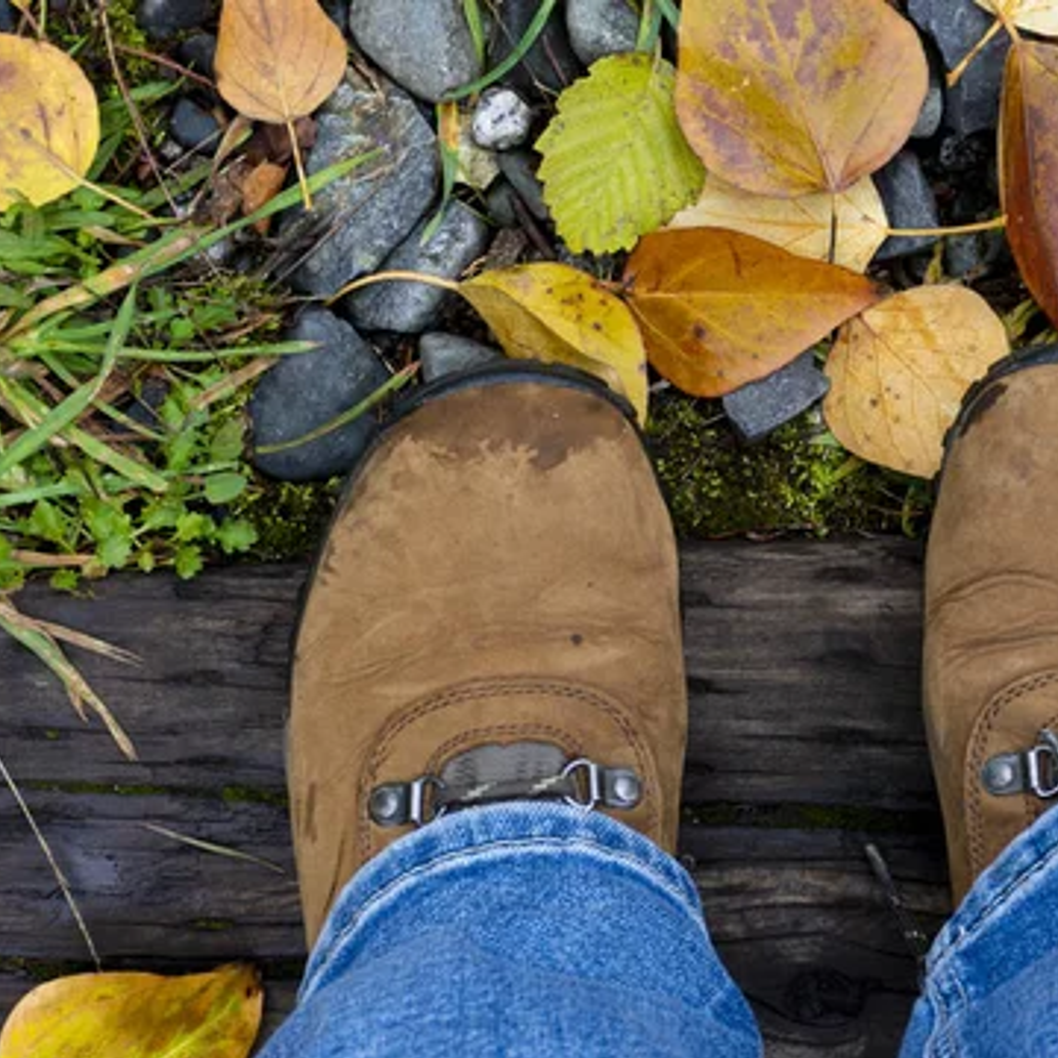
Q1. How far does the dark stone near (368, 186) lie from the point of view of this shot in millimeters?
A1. 580 millimetres

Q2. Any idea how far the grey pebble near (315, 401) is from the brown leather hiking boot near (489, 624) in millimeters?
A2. 84 millimetres

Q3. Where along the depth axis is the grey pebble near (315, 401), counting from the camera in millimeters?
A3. 583 millimetres

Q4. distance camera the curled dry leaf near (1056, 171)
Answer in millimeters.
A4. 555 millimetres

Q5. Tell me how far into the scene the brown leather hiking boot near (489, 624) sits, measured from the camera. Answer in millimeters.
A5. 580 millimetres

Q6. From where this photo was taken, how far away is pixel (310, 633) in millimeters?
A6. 578 millimetres

